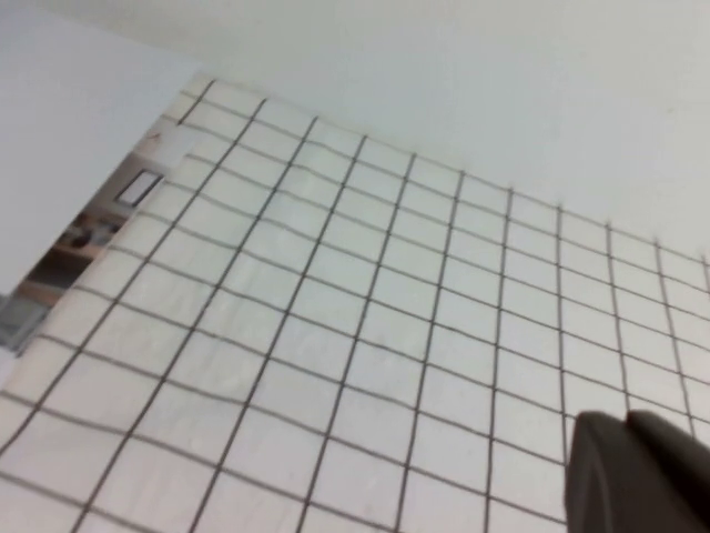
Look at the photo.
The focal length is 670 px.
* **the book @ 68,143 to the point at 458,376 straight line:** 11 inches.
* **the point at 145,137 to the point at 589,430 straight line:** 17 inches.
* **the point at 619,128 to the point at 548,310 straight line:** 7 inches.
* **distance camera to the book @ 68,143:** 17 inches.
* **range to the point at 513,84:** 21 inches.
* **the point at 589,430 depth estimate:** 4 inches.
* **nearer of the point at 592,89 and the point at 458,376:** The point at 458,376.
